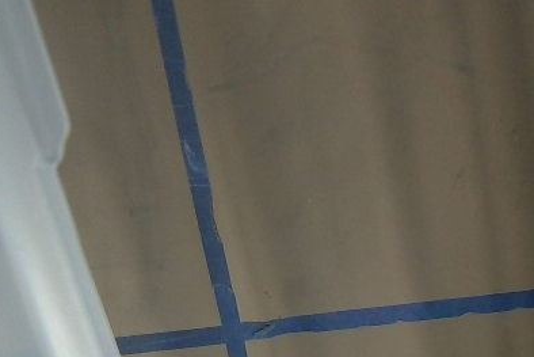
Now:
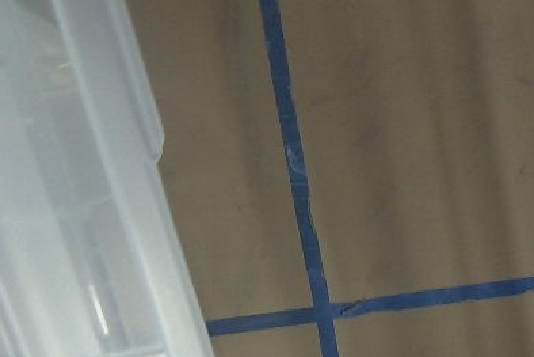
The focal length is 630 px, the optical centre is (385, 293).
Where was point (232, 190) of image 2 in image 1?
[122, 192]
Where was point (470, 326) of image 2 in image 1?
[402, 351]
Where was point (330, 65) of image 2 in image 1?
[231, 46]
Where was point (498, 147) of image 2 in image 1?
[432, 146]
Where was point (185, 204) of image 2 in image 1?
[68, 207]
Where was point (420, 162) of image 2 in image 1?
[341, 162]
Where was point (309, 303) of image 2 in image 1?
[216, 322]
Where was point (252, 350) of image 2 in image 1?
out of view
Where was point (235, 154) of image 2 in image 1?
[123, 149]
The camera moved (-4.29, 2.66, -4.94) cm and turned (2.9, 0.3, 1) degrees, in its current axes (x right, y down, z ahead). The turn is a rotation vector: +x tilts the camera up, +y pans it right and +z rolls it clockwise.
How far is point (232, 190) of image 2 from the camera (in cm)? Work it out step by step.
Same point in image 1: (122, 192)
Lens distortion: small
Corrected for the turn = (122, 192) rotated by (-2.9, -0.3, -1) degrees = (118, 229)
Shift in x = 118 - 232 = -114 px
Pixels from centre = 118 - 385 = -267 px
Depth = (focal length * move right - pixels from centre * move ahead) / shift = (630 * (-4.29) - (-267) * (-4.94)) / (-114) = (-2702.7 - 1318.98) / (-114) = -4021.68 / (-114) = 35.3 cm
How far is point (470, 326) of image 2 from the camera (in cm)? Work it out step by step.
Same point in image 1: (402, 351)
Lens distortion: small
Corrected for the turn = (402, 351) rotated by (-2.9, -0.3, -1) degrees = (400, 383)
Shift in x = 400 - 470 = -70 px
Pixels from centre = 400 - 385 = 15 px
Depth = (focal length * move right - pixels from centre * move ahead) / shift = (630 * (-4.29) - 15 * (-4.94)) / (-70) = (-2702.7 - (-74.1)) / (-70) = -2628.6 / (-70) = 37.6 cm
